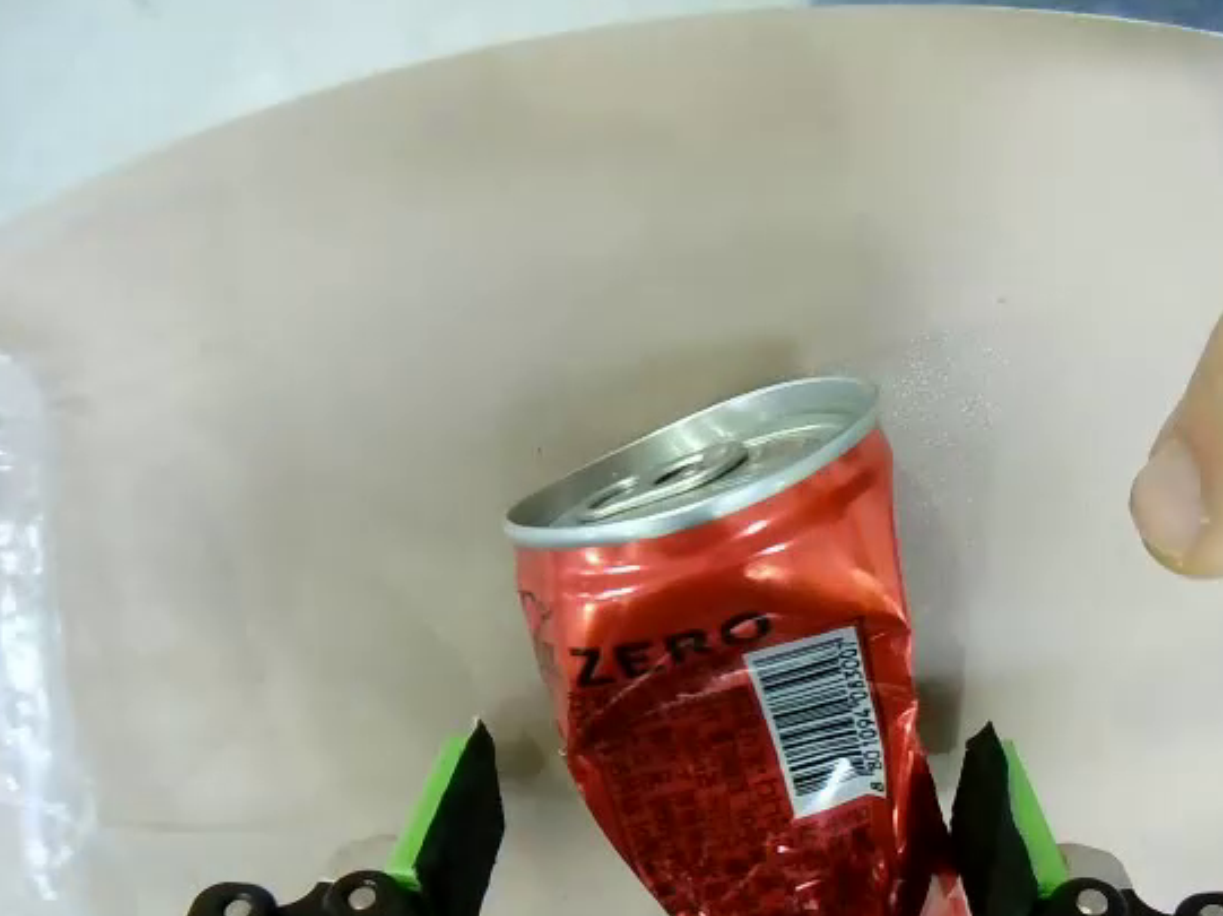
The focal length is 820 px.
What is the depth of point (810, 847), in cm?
10.1
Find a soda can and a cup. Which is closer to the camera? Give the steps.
Soda can: at (713, 677), depth ≈ 9.4 cm
Cup: at (5, 718), depth ≈ 14.9 cm
Comparison: 9.4 < 14.9
Closer: soda can
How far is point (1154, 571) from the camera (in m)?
0.138
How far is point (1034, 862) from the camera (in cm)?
10.0
